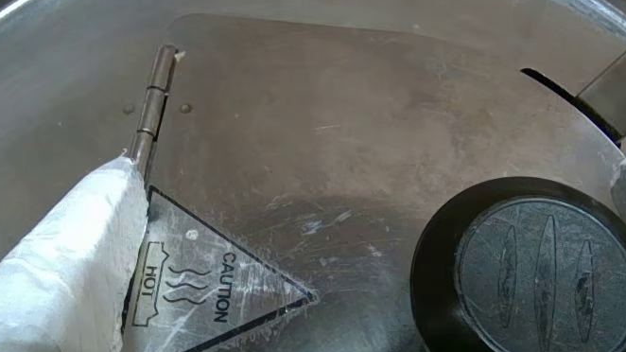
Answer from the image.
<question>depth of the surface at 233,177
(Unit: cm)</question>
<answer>approximately 10.7cm</answer>
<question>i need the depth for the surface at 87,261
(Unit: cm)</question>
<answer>approximately 8.2cm</answer>
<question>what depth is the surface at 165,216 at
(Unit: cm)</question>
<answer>approximately 10.5cm</answer>
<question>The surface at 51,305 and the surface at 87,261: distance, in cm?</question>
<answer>approximately 0.9cm</answer>
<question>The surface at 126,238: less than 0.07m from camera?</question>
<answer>no</answer>
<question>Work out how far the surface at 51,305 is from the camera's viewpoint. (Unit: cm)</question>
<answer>approximately 7.4cm</answer>
